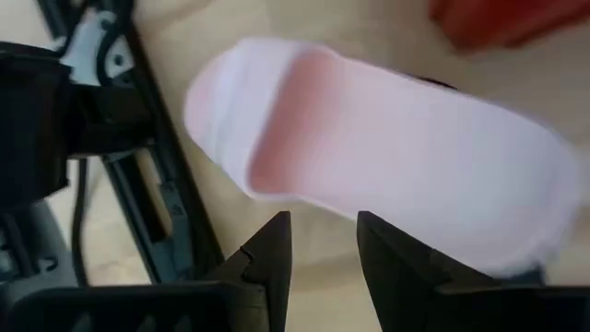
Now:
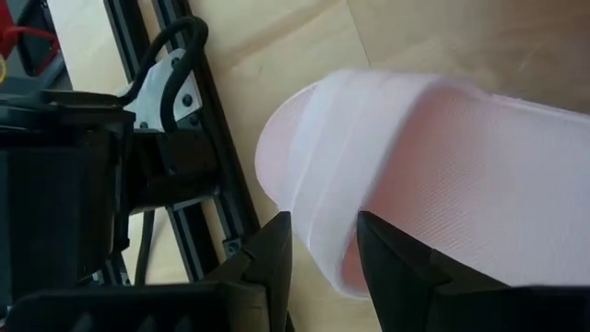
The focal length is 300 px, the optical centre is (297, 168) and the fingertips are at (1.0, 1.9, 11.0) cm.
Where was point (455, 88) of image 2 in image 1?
[321, 53]
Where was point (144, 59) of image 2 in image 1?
[69, 17]
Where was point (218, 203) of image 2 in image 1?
[153, 152]
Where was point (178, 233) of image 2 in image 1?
[115, 184]
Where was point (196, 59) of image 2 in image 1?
[126, 23]
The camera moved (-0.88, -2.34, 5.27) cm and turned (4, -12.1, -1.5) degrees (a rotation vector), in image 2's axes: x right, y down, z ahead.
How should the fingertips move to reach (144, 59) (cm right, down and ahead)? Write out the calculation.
Same point in image 1: (69, 17)
Lens distortion: small
Corrected for the turn = (69, 17) rotated by (-4, 12.1, 1.5) degrees = (164, 54)
Disparity in x = 164 − 144 = 20 px
Pixels from centre = 164 − 297 = -133 px
Depth = (focal length × move right − pixels from centre × move ahead) ÷ disparity = (300 × (-0.88) − (-133) × 5.27) ÷ 20 = (-264 − (-700.91)) ÷ 20 = 436.91 ÷ 20 = 21.8 cm
Right of the camera ≈ -11.2 cm
Down from the camera ≈ -8.1 cm
From the fingertips = (right, down, depth) − fingertips = (-11.2, -8.1, 21.8) − (1.0, 1.9, 11.0) = (-12.2, -10.0, 10.8) cm
Between the fingers? no
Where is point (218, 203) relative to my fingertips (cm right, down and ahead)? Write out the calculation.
Same point in image 1: (153, 152)
Lens distortion: small
Corrected for the turn = (153, 152) rotated by (-4, 12.1, 1.5) degrees = (225, 171)
Disparity in y = 171 − 203 = -32 px
Pixels from centre = 171 − 168 = 3 px
Depth = (focal length × move down − pixels from centre × move ahead) ÷ disparity = (300 × (-2.34) − 3 × 5.27) ÷ (-32) = (-702 − 15.81) ÷ (-32) = -717.81 ÷ (-32) = 22.4 cm
Right of the camera = (x − centre x) × depth ÷ focal length = (218 − 297) × 22.4 ÷ 300 = -5.9 cm
Down from the camera = (y − centre y) × depth ÷ focal length = (203 − 168) × 22.4 ÷ 300 = 2.6 cm
From the fingertips = (right, down, depth) − fingertips = (-5.9, 2.6, 22.4) − (1.0, 1.9, 11.0) = (-6.9, 0.7, 11.4) cm
Between the fingers? no
